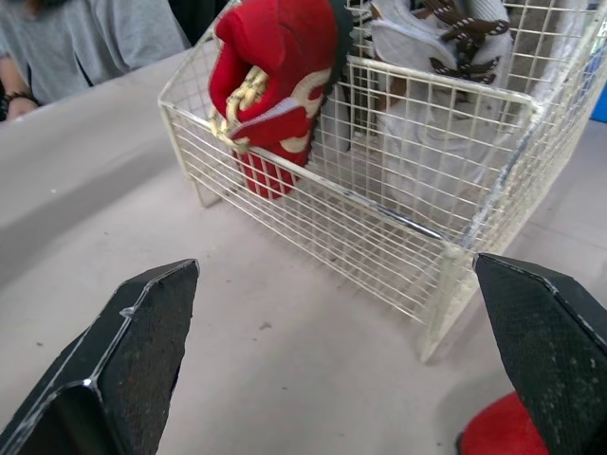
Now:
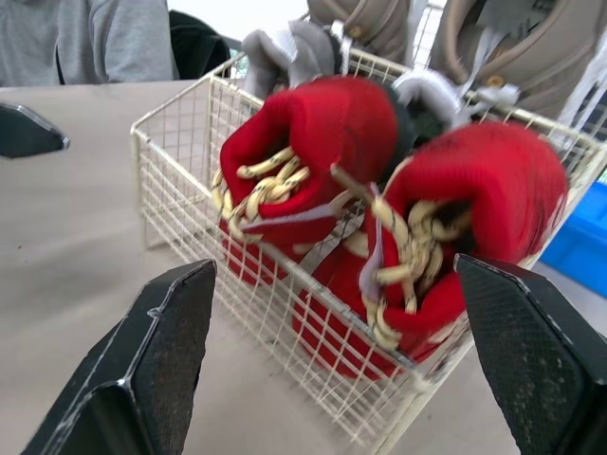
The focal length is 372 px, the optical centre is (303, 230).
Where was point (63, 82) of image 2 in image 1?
[91, 85]
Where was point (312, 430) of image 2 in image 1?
[383, 323]
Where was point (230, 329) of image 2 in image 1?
[294, 257]
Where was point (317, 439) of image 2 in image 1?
[388, 329]
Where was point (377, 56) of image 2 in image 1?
out of view
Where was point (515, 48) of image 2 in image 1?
out of view
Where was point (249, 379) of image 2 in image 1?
[319, 294]
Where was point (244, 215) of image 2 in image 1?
moved
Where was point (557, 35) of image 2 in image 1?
out of view
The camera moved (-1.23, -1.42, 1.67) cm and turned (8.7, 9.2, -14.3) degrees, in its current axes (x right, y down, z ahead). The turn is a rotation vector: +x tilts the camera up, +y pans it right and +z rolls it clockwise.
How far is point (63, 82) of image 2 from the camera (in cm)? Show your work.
In image 1: (91, 85)
Lens distortion: small
With the camera's turn undone = (91, 85) rotated by (-8.7, -9.2, 14.3) degrees = (59, 79)
Shift in x = 59 - 63 = -4 px, too small to triangulate
Depth by eye ≈ 73.3 cm
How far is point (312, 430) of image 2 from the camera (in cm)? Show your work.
In image 1: (383, 323)
Lens distortion: small
With the camera's turn undone = (383, 323) rotated by (-8.7, -9.2, 14.3) degrees = (292, 394)
Shift in y = 394 - 430 = -36 px
Pixels from centre = 394 - 230 = 164 px
Depth = (focal length * move down - pixels from centre * move ahead) / shift = (372 * (-1.42) - 164 * 1.67) / (-36) = (-528.24 - 273.88) / (-36) = -802.12 / (-36) = 22.3 cm
